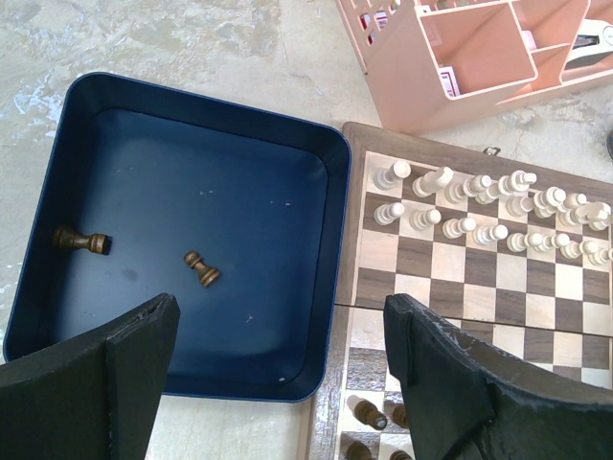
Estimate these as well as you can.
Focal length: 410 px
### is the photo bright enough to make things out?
yes, it's evenly lit and the objects are easy to make out.

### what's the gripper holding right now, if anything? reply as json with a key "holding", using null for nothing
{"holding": null}

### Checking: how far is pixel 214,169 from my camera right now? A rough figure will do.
0.31 metres.

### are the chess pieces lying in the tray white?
no, they're dark brown

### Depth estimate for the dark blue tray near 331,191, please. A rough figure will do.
0.31 metres.

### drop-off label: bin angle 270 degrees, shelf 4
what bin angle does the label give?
270 degrees

